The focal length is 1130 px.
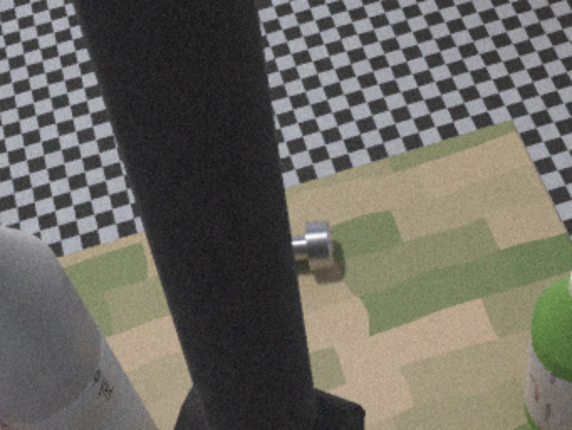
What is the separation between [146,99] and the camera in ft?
1.264

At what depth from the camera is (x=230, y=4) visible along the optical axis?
36.6cm

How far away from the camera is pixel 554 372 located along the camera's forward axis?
0.691m

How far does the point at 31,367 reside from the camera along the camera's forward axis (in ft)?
2.059

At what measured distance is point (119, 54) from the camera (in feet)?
1.219

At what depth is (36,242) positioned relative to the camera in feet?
2.091

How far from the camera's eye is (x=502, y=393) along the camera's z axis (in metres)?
0.806

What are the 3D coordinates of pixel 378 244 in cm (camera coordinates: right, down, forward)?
(7.3, 2.3, 89.1)

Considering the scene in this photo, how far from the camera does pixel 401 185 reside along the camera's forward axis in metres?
0.919

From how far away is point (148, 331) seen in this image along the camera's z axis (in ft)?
2.874
